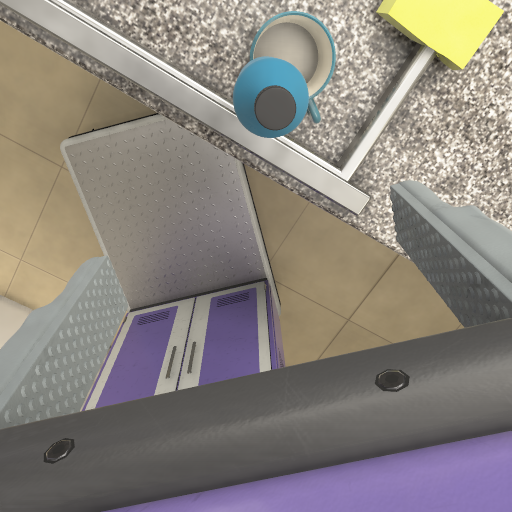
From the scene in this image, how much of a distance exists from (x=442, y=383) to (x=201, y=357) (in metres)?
1.202

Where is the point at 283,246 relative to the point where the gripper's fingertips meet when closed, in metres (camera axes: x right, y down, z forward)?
(0.103, -0.032, 1.557)

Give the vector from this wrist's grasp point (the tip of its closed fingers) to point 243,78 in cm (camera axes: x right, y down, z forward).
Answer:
(-1.0, -15.2, 22.7)

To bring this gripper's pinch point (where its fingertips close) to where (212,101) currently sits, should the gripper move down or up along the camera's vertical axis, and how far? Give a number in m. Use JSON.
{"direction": "up", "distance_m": 0.205}

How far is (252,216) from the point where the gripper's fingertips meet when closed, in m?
1.316

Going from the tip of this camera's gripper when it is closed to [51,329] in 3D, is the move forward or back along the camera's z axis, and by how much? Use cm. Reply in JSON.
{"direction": "back", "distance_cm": 4.9}

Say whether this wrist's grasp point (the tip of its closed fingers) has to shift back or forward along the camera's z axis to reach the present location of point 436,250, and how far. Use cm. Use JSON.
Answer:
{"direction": "back", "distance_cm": 5.1}

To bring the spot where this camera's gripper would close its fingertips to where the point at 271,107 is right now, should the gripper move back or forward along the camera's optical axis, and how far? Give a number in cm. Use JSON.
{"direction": "forward", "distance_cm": 17.2}

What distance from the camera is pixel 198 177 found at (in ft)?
4.733

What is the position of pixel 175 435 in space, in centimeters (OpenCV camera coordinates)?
(-1.2, 2.6, 6.8)

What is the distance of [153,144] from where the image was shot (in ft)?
4.597

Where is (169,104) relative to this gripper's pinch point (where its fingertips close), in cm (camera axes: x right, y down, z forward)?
(-11.6, -20.2, 45.3)

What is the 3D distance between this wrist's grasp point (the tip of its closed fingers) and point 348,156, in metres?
0.528

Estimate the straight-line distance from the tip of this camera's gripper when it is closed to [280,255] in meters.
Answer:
1.574

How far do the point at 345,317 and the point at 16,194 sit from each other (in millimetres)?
1293

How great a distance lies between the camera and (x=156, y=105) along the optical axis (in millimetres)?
670

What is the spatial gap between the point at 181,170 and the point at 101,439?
140.7 centimetres

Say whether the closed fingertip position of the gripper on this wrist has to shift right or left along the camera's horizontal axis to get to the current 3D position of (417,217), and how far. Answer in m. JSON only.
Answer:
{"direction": "right", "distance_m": 0.051}

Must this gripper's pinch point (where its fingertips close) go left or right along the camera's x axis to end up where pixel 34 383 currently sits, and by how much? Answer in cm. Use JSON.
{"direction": "left", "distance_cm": 5.4}

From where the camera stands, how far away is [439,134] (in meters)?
0.693
